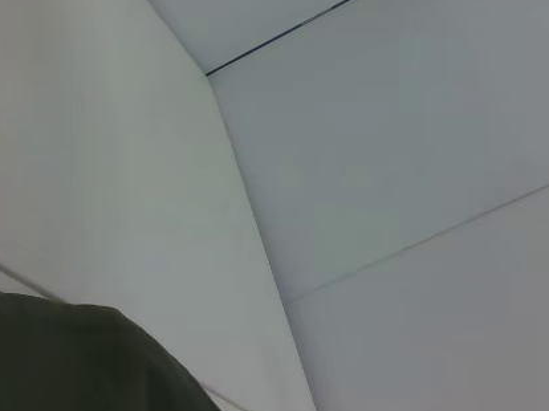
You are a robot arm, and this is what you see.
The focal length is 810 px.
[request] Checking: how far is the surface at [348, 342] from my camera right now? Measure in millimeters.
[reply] About 955 millimeters.
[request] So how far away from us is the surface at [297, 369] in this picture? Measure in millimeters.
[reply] About 932 millimeters from the camera.
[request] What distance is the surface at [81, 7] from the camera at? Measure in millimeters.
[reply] Roughly 764 millimeters from the viewpoint.
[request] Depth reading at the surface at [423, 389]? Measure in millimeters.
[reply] Around 898 millimeters.
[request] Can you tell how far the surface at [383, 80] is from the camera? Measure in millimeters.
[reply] Approximately 1069 millimeters.
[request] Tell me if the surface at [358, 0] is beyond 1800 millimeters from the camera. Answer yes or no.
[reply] No
